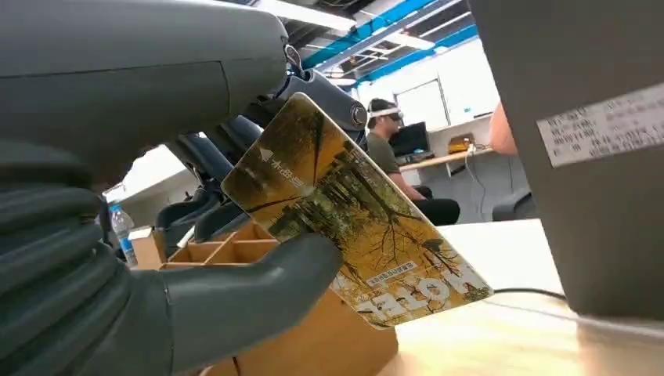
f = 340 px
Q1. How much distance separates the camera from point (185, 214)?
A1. 79.7 cm

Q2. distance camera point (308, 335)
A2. 19.9 cm

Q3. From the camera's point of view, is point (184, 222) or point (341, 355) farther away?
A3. point (184, 222)

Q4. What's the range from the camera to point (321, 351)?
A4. 20.5 cm

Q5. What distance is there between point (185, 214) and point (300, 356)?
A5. 69.5 cm

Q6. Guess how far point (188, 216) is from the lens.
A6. 78.2 cm

